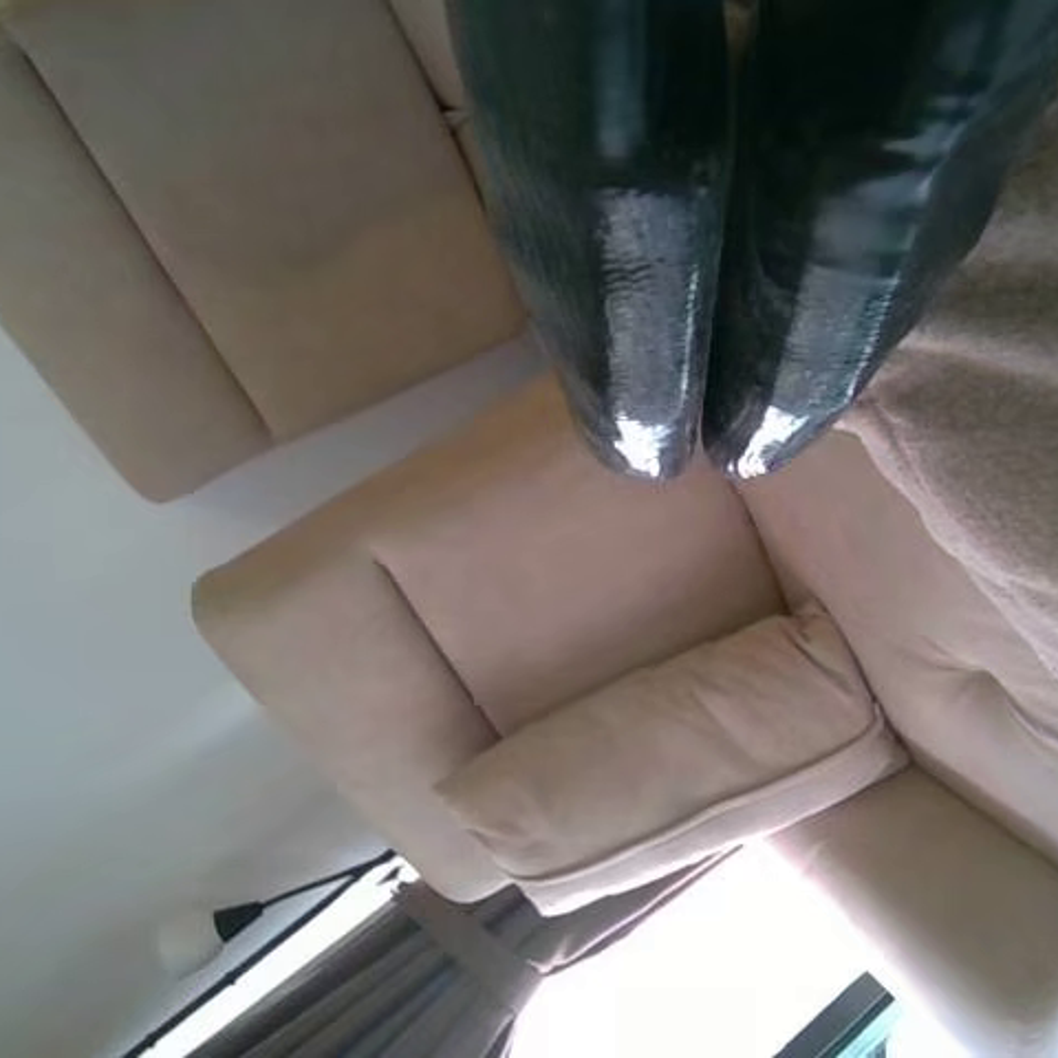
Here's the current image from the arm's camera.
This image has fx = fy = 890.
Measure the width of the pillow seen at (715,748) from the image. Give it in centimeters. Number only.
22.5
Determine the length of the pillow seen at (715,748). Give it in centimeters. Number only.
45.5
